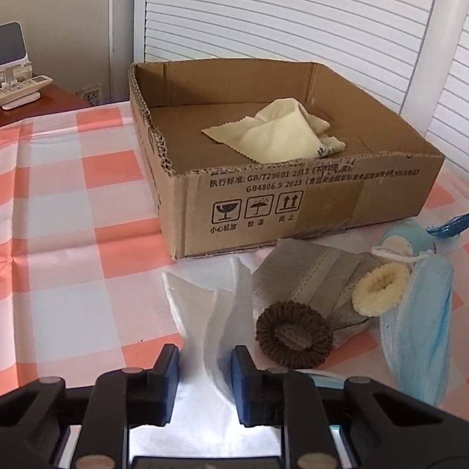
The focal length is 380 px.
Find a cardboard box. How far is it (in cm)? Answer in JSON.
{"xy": [220, 201], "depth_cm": 24.9}
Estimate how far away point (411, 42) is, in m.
0.459
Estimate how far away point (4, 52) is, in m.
0.530
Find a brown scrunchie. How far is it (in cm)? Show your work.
Position in the image: (293, 334)
Endpoints: (261, 313), (326, 356)
Size in the image = √((326 − 261)² + (356 − 313)²) = 78 px
Real size ≈ 4.8 cm
Depth = focal length × real size / size in the image = 380 × 4.8 / 78 = 23.4 cm
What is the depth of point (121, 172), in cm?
35.5
